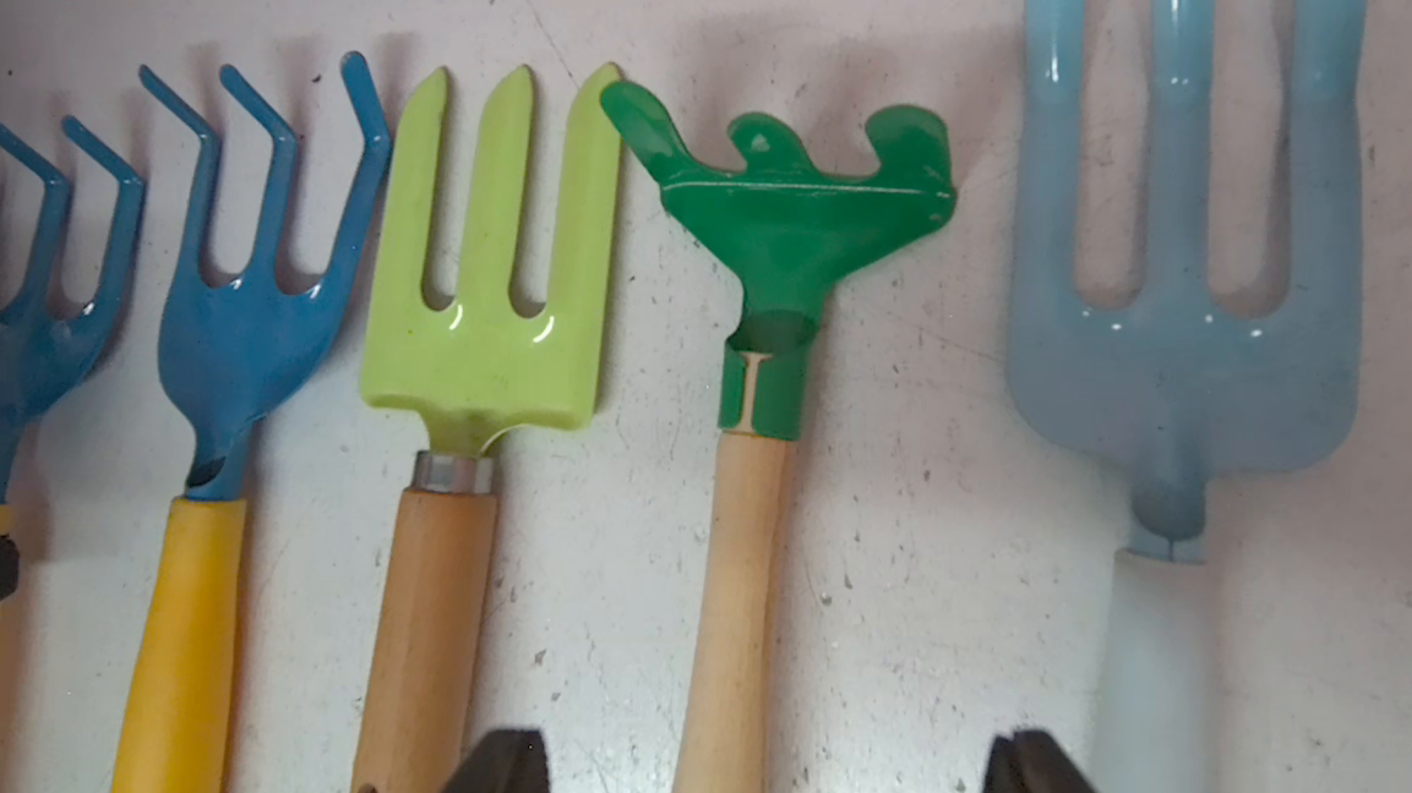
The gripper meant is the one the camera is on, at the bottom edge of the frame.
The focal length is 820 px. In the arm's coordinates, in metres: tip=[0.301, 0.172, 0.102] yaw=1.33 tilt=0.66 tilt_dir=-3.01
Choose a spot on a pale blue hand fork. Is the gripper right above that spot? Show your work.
Pale blue hand fork: at (1193, 392)
Where the gripper would land: (905, 619)
Error right in the image ≈ 0.059 m
Error up in the image ≈ 0.045 m
Image right, in the arm's axes = (cos(yaw), sin(yaw)) = (cos(1.33), sin(1.33)) = (0.238, 0.971)
Image up, in the arm's axes = (-sin(yaw), cos(yaw)) = (-0.971, 0.238)
Move = error right · image right + error up · image up = 0.059 · (0.238, 0.971) + 0.045 · (-0.971, 0.238) = (-0.030, 0.068) m
Target = tip + move = (0.301, 0.172) + (-0.030, 0.068) = (0.271, 0.240) m
Distance to move = √((-0.030)² + 0.068²) = 0.074 m
Lined up (within 0.02 m)? 0.074 ≥ 0.02, so no
